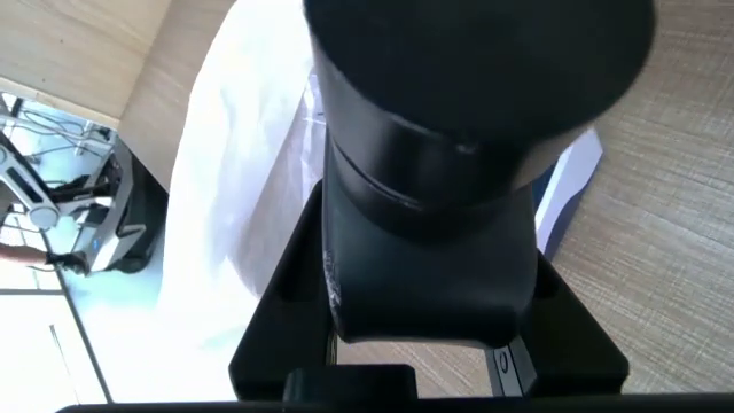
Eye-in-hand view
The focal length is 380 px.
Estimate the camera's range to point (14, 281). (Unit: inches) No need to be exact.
Point (14, 281) sits about 86 inches away.
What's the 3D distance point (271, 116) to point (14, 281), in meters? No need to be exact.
Looks like 2.77 meters.
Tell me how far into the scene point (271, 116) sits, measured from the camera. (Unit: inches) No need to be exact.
It's roughly 14 inches from the lens.
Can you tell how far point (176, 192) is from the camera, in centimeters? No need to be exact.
It's roughly 34 centimeters from the lens.
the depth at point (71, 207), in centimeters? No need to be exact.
Approximately 162 centimeters.
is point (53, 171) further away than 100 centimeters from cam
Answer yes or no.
yes
